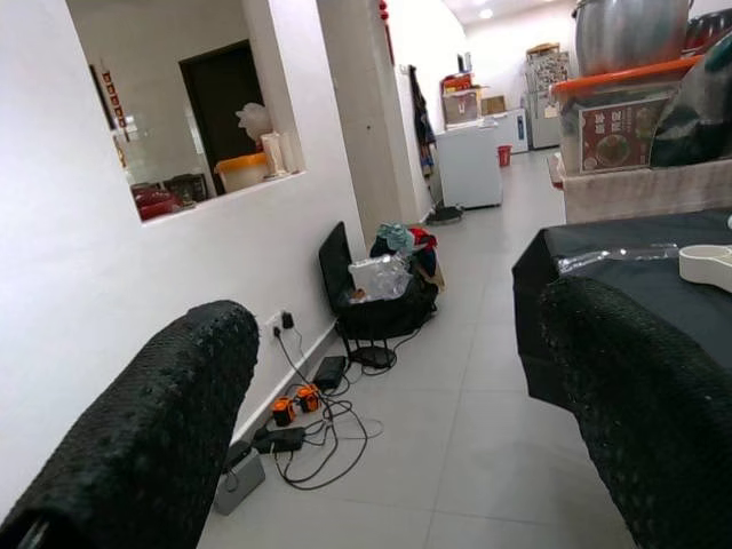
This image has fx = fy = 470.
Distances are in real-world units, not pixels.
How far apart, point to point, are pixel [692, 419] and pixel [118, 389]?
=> 7.9 cm
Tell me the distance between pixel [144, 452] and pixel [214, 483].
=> 2.3 cm
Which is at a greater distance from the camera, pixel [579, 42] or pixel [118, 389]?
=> Pixel [579, 42]
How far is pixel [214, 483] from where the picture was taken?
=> 7.9 cm
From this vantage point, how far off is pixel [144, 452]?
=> 5.9 cm
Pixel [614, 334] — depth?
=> 7.8 cm
